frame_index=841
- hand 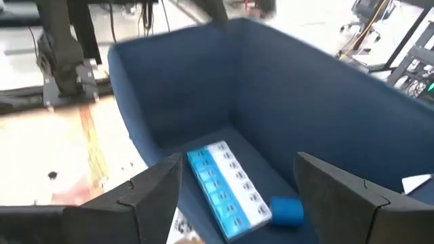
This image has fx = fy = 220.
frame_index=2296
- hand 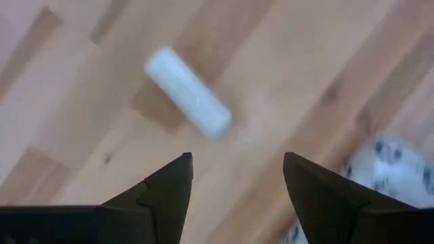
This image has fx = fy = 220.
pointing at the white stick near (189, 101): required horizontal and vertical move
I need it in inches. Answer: Left: 1.3 inches, then up: 0.5 inches.
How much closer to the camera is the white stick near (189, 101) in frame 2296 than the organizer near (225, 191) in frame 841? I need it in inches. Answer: 9.2 inches.
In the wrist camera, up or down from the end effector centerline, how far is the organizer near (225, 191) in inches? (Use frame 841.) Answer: Down: 8.0 inches.
